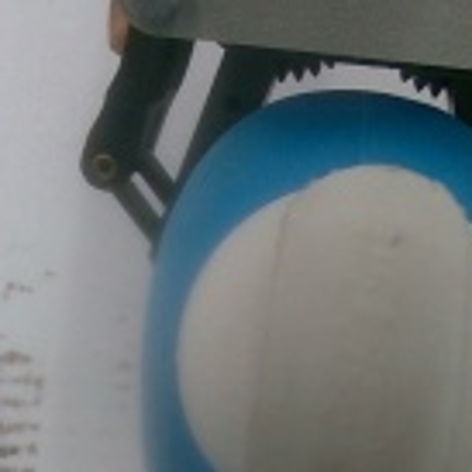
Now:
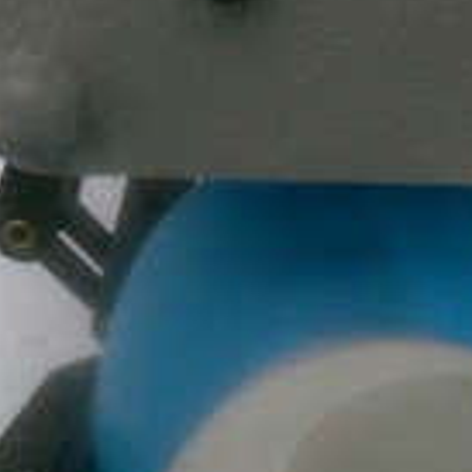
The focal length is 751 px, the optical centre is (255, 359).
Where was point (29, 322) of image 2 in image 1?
[114, 301]
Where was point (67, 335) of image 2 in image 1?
[146, 315]
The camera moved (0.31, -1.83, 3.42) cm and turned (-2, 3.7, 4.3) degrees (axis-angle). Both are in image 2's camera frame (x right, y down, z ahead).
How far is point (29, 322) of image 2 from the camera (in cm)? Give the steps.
Match in image 1: (114, 301)
Lens distortion: small
With the camera's turn undone = (114, 301) rotated by (2, -3.7, -4.3) degrees = (58, 286)
Shift in y = 286 - 322 = -36 px
Pixels from centre = 286 - 359 = -73 px
Depth = (focal length * move down - pixels from centre * move ahead) / shift = (751 * (-1.83) - (-73) * 3.42) / (-36) = (-1374.33 - (-249.66)) / (-36) = -1124.67 / (-36) = 31.2 cm
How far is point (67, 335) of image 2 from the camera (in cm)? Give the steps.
Match in image 1: (146, 315)
Lens distortion: small
With the camera's turn undone = (146, 315) rotated by (2, -3.7, -4.3) degrees = (92, 298)
Shift in y = 298 - 335 = -37 px
Pixels from centre = 298 - 359 = -61 px
Depth = (focal length * move down - pixels from centre * move ahead) / shift = (751 * (-1.83) - (-61) * 3.42) / (-37) = (-1374.33 - (-208.62)) / (-37) = -1165.71 / (-37) = 31.5 cm
